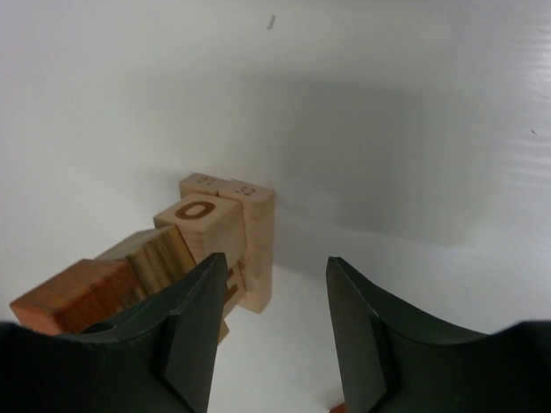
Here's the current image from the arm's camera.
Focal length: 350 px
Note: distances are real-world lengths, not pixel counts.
Query: Measure the straight-line distance from the spot at [283, 14] to the spot at [370, 338]. No need to be exact.
Result: 12 centimeters.
Query: Pick the nearer of the spot at [369, 67] and the spot at [54, 47].
Result: The spot at [369, 67].
Query: which one closer to camera, the spot at [355, 388] or the spot at [327, 168]?
Result: The spot at [355, 388].
Query: Relative to the camera, is the spot at [283, 14] farther off than the spot at [504, 37]? (yes/no)
Result: Yes.
Query: i need the depth for the spot at [370, 338]
No need to be exact.
Result: 8 centimeters.
Query: What is the Euclidean distance between the spot at [369, 67] and the spot at [355, 388]? No need to be exact.
Result: 11 centimeters.
